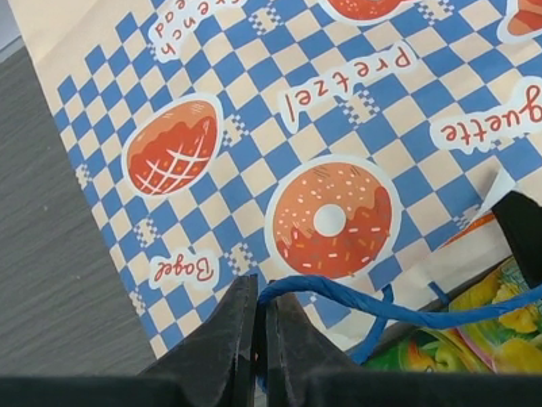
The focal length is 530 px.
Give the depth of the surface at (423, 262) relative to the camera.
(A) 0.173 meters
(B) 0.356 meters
(B)
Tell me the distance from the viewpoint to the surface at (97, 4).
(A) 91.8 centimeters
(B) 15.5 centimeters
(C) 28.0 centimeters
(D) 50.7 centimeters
(C)
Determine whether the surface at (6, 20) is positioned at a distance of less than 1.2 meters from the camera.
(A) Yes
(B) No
(A)
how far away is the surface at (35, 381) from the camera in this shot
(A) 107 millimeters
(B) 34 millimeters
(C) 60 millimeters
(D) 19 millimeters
(B)
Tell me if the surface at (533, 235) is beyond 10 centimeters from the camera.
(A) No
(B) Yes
(B)
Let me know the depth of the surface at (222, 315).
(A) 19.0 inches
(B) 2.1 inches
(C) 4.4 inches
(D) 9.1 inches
(C)
